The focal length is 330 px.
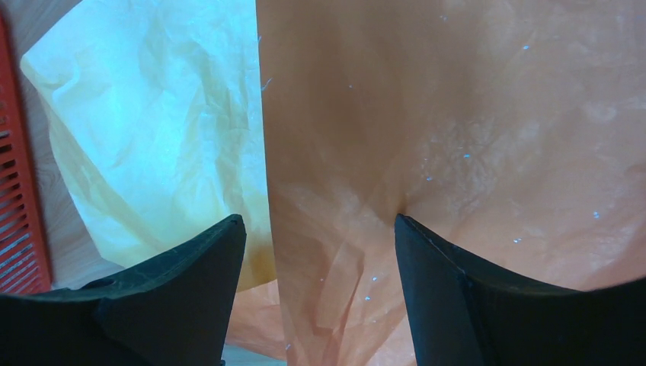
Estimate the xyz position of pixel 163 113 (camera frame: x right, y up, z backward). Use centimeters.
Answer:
(-10.2, 4.4, -21.1)

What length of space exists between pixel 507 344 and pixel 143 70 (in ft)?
0.728

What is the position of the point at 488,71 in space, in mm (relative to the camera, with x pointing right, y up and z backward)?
(67, 44, -129)

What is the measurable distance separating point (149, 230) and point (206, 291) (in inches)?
8.11

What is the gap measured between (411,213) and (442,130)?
0.042 meters

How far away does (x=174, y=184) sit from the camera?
23.8 cm

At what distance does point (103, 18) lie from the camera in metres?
0.185

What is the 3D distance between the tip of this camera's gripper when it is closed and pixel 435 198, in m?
0.061

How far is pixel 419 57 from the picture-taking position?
0.131 metres

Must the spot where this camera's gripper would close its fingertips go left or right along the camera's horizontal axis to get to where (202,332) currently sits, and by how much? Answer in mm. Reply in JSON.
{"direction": "left", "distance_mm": 29}

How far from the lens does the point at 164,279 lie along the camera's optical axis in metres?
0.077

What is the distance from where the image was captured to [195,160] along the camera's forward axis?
0.743 ft

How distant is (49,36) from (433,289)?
24.4 cm

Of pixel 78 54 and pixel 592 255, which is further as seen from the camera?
pixel 78 54

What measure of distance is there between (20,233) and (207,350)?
1.231ft

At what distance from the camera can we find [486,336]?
0.066 metres

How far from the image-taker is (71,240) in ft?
1.233

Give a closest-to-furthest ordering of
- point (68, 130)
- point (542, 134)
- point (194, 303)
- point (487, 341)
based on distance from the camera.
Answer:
point (487, 341), point (194, 303), point (542, 134), point (68, 130)

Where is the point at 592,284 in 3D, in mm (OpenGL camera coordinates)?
(128, -48, -152)

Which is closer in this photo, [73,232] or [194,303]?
[194,303]

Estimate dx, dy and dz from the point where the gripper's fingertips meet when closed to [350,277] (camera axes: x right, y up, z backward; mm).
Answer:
(22, -33, -24)

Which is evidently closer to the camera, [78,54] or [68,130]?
[78,54]

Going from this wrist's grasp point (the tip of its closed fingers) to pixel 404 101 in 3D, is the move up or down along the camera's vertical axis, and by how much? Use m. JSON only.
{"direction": "up", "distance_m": 0.052}

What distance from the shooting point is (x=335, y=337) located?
0.624 feet

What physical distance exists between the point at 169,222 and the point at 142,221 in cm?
2.9

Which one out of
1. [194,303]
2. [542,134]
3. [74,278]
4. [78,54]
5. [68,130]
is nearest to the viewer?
[194,303]

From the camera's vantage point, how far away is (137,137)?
219mm
